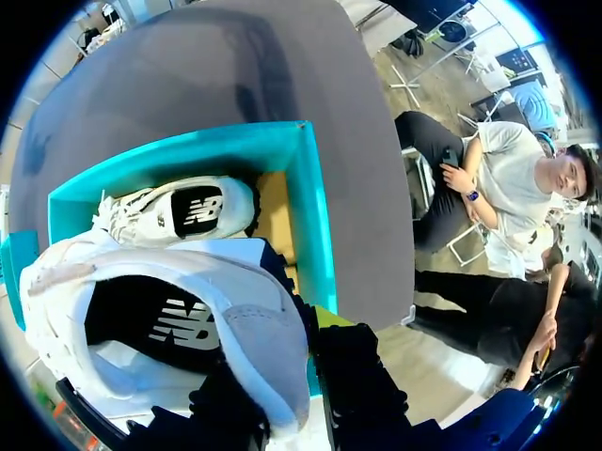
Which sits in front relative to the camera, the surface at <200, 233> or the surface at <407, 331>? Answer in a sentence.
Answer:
The surface at <200, 233> is closer.
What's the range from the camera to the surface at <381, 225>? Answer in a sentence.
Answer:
I'd estimate 13.3 in.
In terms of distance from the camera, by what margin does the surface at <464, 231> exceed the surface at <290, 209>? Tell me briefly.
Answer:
by 43.1 in
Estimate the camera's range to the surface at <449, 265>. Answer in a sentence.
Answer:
The depth is 54.2 in.
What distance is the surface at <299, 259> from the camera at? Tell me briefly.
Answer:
Roughly 10.8 in from the viewpoint.
